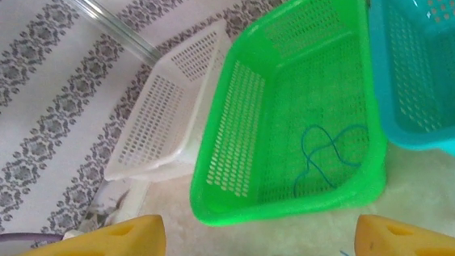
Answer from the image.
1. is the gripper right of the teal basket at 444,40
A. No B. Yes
A
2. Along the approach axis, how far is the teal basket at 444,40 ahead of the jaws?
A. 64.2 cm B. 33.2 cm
B
